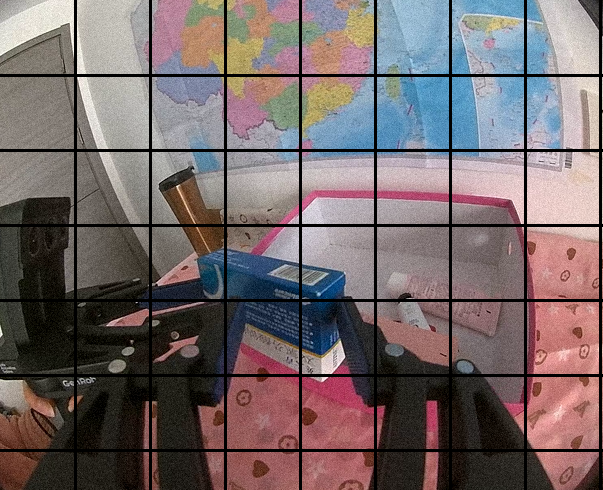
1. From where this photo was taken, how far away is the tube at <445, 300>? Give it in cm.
24.4
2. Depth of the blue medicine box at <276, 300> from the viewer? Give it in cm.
12.5
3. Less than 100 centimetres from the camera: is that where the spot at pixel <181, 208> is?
Yes.
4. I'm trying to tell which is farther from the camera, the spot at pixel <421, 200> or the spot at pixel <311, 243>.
spot at pixel <311, 243>
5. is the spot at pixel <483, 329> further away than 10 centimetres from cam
Yes.
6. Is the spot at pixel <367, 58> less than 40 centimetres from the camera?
Yes.
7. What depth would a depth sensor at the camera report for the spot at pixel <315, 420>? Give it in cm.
20.3
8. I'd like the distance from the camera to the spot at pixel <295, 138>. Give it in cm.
39.4
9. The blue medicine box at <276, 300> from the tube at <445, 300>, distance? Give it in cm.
21.4
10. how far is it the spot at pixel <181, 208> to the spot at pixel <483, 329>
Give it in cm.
54.6
